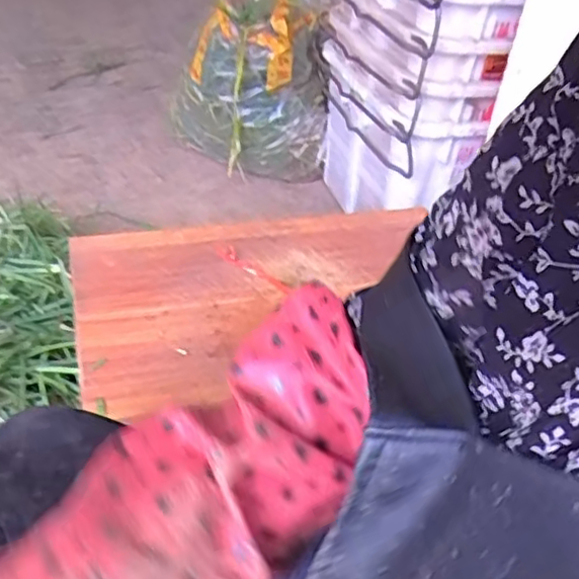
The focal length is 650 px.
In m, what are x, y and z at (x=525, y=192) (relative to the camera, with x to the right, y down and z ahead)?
(0.091, -0.037, 0.252)

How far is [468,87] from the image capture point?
1.052 meters

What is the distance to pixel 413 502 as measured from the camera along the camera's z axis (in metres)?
0.266

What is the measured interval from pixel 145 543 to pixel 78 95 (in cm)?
161.2

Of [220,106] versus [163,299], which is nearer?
[163,299]

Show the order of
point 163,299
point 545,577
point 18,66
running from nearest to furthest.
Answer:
point 545,577, point 163,299, point 18,66

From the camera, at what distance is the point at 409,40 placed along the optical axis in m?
0.997

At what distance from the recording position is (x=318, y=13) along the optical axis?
4.181 feet

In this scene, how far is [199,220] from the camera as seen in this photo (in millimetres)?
1427

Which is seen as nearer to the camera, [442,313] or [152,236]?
[442,313]

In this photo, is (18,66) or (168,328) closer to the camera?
(168,328)

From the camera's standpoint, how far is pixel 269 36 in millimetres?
1261

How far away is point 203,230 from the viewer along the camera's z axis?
2.903 ft

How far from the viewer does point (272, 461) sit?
315 millimetres

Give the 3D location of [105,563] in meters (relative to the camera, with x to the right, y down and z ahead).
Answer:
(-0.077, 0.115, 0.273)

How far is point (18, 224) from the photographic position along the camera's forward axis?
3.650 ft

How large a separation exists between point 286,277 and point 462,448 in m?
0.589

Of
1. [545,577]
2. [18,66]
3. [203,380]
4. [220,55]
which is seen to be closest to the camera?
[545,577]

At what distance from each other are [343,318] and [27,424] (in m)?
0.243

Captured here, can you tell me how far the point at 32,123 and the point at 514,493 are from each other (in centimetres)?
157.9

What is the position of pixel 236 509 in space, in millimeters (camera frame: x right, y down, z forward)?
(-25, 103, 303)

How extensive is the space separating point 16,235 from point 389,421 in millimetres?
988

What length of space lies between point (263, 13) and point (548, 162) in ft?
3.654
